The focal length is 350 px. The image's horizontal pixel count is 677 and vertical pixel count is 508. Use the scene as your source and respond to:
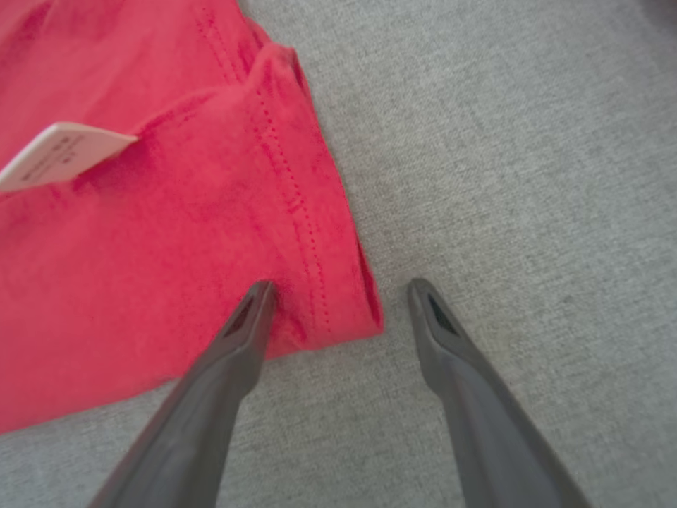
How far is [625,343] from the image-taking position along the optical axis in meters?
0.086

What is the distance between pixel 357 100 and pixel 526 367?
98 mm

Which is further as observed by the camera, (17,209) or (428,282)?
(17,209)

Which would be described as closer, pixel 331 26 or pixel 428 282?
pixel 428 282

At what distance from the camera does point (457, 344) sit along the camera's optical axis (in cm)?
7.8

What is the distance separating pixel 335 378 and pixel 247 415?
30 millimetres

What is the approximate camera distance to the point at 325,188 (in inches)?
4.38

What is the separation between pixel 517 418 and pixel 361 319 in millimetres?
50

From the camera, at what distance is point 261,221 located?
115 mm

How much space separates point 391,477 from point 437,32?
14.2 cm

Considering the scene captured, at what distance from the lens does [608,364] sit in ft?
0.283

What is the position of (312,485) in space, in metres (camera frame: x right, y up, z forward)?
(-0.008, -0.067, 0.095)

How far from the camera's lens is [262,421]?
101mm

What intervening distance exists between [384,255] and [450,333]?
1.27 inches

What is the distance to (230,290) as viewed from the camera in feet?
0.373

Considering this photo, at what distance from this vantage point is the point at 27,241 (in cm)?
13.2

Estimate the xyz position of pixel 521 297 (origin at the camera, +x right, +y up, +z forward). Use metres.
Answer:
(0.051, -0.012, 0.094)

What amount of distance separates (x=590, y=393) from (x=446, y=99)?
0.096 meters

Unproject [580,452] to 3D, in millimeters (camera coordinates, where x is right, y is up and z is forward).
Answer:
(64, -53, 84)

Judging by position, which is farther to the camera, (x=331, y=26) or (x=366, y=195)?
(x=331, y=26)

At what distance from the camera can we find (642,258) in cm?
9.0
